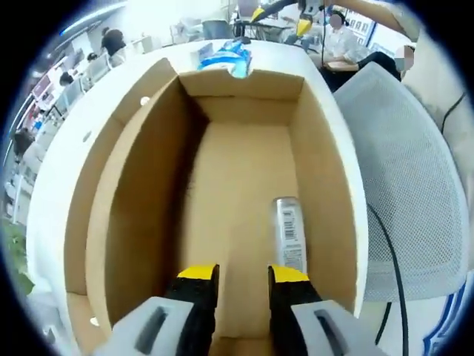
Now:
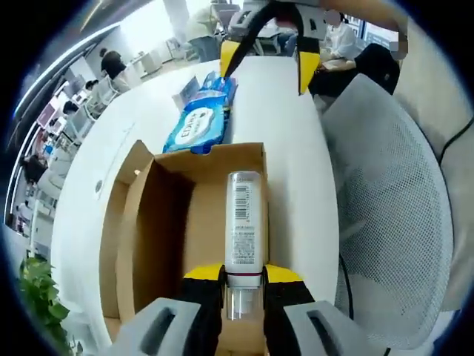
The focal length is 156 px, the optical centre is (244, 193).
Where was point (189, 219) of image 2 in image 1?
[197, 158]
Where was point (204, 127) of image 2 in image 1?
hidden
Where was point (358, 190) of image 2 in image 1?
[370, 160]
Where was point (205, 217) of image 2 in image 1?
[218, 157]
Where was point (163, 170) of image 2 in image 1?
[181, 93]
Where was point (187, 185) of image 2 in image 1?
[199, 122]
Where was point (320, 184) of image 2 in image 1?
[339, 146]
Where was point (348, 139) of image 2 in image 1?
[359, 117]
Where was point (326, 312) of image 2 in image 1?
on the gripper
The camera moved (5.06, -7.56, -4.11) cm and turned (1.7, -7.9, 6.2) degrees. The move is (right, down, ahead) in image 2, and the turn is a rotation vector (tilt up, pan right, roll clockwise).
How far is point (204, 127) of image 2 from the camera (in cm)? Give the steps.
In image 1: hidden, so can't triangulate
Estimated depth ≈ 26.3 cm
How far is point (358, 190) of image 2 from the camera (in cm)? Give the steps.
In image 1: (370, 160)
Lens distortion: too large to triangulate
Estimated depth ≈ 22.5 cm
